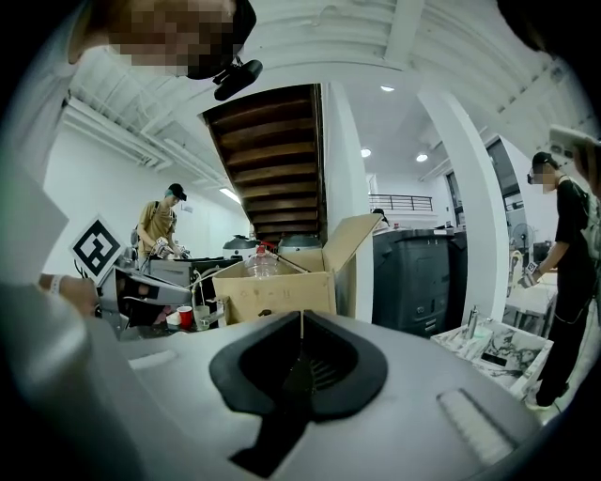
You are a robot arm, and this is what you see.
The front-to-back separation from the red cap at (261, 250) back to pixel (319, 116) is 0.28m.
Given pixel (269, 169) and pixel (249, 203), the farther one from the lens is pixel (249, 203).
Between pixel (204, 211) and pixel (310, 124), the more distant from the lens is pixel (204, 211).
Pixel (315, 141) appears at a camera distance of 1.41m.
The estimated depth of pixel (370, 126) from the camera is 3.17m.
The 3D distance between the red cap at (261, 250) and pixel (310, 124) comes to 1.44m.
